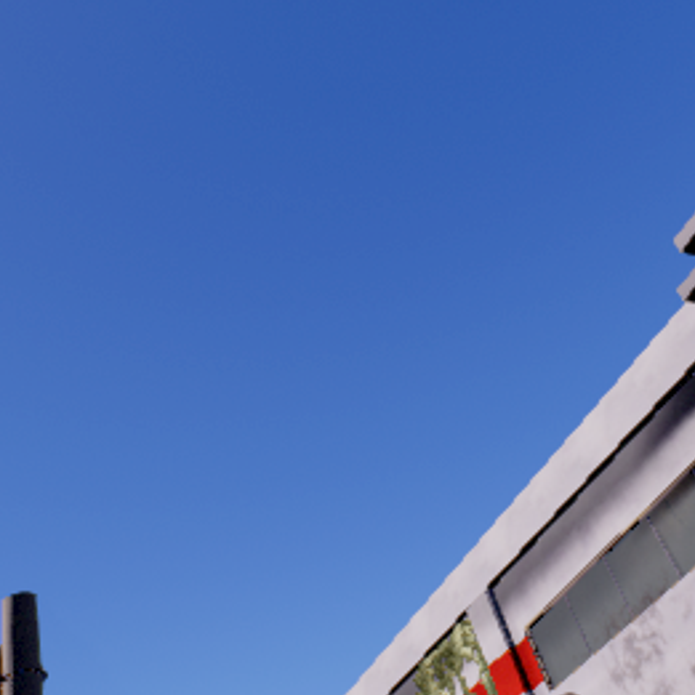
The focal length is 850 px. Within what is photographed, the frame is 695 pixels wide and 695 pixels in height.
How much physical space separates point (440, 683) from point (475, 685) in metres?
1.42

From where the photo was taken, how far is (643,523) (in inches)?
636

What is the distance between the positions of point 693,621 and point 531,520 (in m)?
4.51

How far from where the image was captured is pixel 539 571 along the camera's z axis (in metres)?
18.6

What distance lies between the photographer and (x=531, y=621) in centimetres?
1877

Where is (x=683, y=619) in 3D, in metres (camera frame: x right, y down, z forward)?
(6.22, 4.99, 14.97)

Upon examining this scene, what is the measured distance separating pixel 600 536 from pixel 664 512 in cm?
170

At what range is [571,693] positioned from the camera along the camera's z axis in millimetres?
17311

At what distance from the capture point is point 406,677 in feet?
74.7

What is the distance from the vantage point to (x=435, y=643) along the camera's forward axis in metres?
21.5

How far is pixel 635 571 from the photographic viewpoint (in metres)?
16.2

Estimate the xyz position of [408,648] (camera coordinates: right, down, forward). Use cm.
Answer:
(179, 794, 2253)

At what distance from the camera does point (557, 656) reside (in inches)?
709

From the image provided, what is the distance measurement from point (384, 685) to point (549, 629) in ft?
22.4

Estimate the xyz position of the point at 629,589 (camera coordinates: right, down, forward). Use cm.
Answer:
(568, 481, 1633)

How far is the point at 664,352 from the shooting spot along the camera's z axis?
1553 centimetres
